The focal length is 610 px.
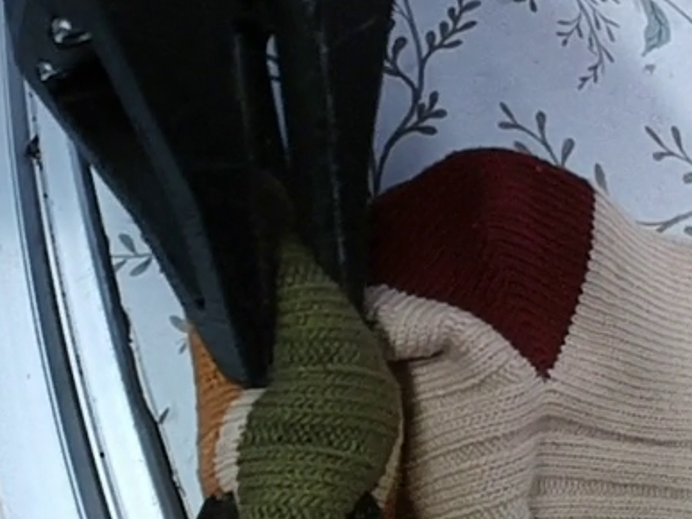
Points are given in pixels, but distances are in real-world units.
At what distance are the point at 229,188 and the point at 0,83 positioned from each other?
0.436 ft

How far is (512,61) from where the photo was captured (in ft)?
0.518

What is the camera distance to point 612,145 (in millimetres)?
146

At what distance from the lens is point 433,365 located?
10.7 centimetres

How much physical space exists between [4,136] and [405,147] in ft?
0.375

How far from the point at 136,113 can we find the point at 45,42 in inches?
1.24

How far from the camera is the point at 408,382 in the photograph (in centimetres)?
10.7

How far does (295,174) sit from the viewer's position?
9.6 cm

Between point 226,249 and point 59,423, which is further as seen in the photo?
point 59,423

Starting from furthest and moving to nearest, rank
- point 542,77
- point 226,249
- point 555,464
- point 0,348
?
point 542,77
point 0,348
point 555,464
point 226,249

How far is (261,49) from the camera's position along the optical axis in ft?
0.378

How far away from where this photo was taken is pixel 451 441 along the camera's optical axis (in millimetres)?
100

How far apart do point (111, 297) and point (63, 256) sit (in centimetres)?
1.8

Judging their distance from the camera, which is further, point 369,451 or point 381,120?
point 381,120

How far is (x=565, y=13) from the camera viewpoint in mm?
165

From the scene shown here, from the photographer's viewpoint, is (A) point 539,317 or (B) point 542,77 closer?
(A) point 539,317

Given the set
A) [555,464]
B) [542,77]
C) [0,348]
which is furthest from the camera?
[542,77]

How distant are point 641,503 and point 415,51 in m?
0.125

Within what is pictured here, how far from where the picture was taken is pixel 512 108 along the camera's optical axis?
152 mm

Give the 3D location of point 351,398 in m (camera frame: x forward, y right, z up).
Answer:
(0.088, 0.001, -0.020)

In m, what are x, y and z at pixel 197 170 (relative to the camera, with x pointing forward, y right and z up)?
(0.076, -0.019, 0.011)

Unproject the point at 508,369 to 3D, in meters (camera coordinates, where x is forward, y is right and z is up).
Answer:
(0.103, 0.028, -0.019)
